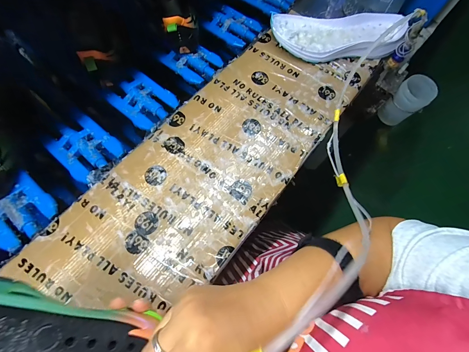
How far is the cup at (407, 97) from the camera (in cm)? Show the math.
Endpoints: (378, 118), (434, 81)
Actual size ≈ 16.5 cm
Size in the image = √((434 - 378)² + (118 - 81)²) = 67 px
Focal length ≈ 250 px
Depth = focal length · actual size / size in the image = 250 · 16.5 / 67 = 61.6 cm
